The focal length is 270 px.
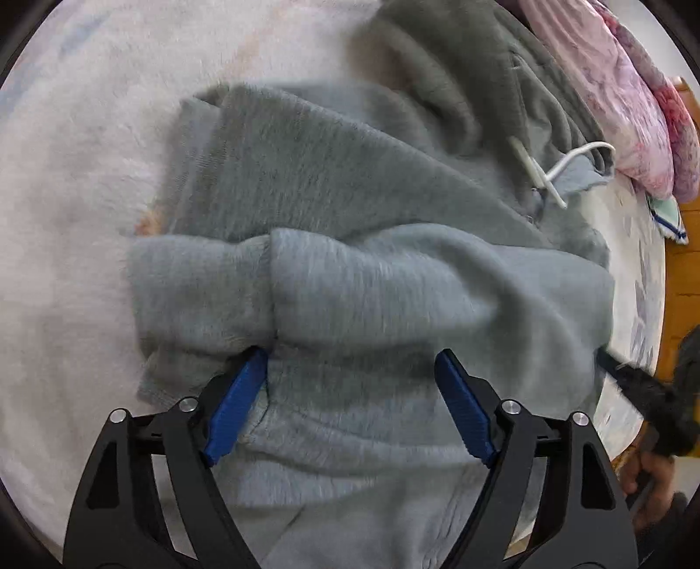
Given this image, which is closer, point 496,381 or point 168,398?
point 168,398

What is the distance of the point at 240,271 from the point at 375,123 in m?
0.098

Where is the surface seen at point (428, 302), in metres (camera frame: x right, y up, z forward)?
(0.030, -0.008, 0.100)

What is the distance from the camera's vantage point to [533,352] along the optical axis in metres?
0.117

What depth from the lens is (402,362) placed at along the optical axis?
0.111 m

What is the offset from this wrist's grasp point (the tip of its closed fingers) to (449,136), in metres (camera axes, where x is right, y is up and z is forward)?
(0.060, 0.121, 0.004)

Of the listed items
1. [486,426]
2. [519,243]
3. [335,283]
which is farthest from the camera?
[519,243]

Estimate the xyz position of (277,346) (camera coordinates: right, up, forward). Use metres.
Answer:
(-0.028, -0.025, 0.101)

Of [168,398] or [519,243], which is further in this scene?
[519,243]

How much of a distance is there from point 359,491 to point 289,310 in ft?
0.327

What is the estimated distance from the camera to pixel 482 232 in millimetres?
129

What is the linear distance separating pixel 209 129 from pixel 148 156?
0.143 feet

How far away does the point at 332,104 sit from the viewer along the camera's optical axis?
11.5 cm

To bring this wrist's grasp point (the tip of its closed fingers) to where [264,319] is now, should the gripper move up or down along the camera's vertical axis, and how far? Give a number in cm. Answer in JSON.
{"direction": "up", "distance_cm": 2.1}

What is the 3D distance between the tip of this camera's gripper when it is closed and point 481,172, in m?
0.130

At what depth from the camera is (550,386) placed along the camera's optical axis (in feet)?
0.386

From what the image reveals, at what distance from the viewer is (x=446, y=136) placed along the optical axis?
0.135 m

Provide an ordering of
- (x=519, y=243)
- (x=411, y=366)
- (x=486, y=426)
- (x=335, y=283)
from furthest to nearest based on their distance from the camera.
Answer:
(x=519, y=243), (x=411, y=366), (x=335, y=283), (x=486, y=426)

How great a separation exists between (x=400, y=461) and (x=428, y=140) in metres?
0.167

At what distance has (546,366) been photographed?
11.7cm

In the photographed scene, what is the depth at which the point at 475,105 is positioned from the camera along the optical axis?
123 mm

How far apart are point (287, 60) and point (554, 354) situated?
237 millimetres

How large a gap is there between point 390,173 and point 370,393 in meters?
0.096

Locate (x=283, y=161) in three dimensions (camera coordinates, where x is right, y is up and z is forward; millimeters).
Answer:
(-27, 49, 99)

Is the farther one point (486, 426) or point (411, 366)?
point (411, 366)

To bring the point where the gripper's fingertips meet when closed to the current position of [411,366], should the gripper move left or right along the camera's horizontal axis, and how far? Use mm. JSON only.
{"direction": "right", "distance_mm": 28}

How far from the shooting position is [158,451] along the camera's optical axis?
55 millimetres
